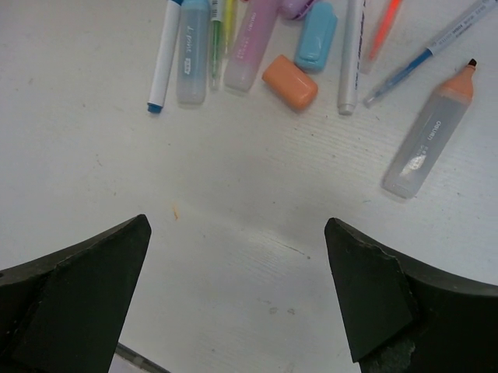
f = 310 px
How far would my fingertips travel in a straight line to get to the white pen @ (173,11)? Tell me briefly.
It measures 20.6 cm.
